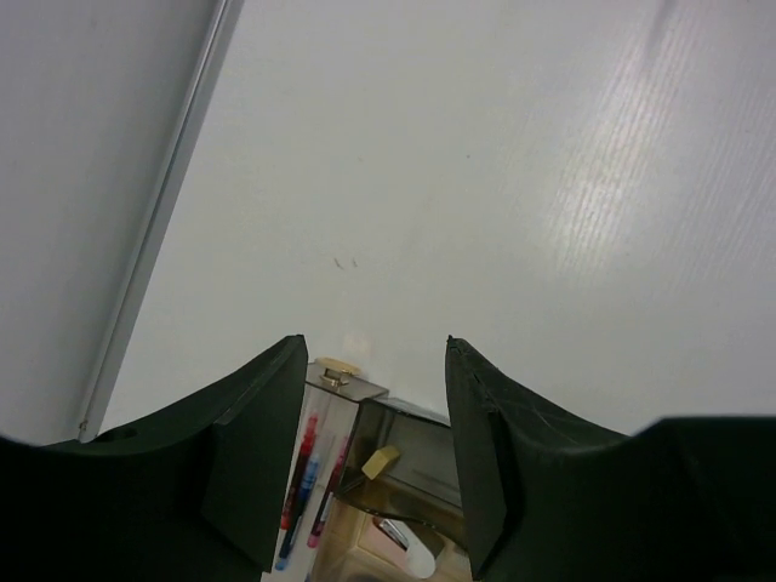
If the fingertips moved straight toward the blue pen located at 311,472 and could travel 10 centimeters, would they reach it? Yes or no? no
Should the robot shift its gripper right or left to close the space between the gripper and the red pen located at 308,439? left
Hey, is the beige eraser located at 383,457 more than 10 centimeters away from the gripper's fingertips if you measure in a straight line? Yes or no? yes
